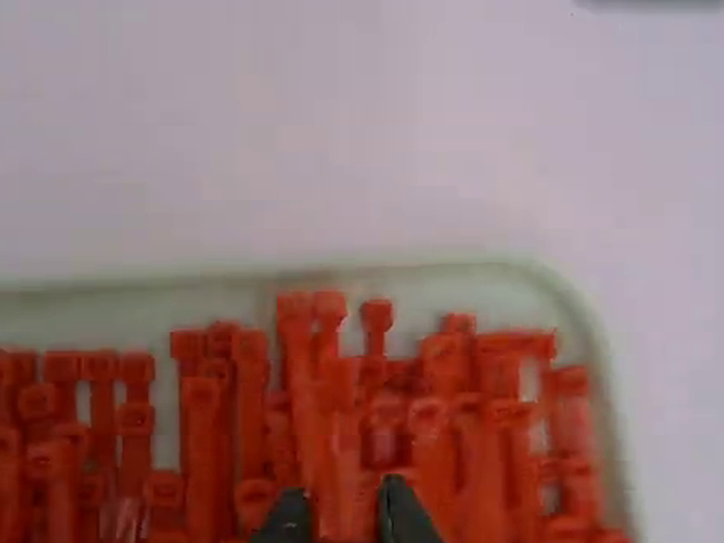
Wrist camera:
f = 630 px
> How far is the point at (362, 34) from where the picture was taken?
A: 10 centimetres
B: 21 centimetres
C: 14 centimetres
B
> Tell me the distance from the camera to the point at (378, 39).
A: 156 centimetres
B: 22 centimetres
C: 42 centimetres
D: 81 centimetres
B
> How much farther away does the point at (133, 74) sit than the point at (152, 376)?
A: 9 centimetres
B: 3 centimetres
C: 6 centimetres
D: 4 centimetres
B
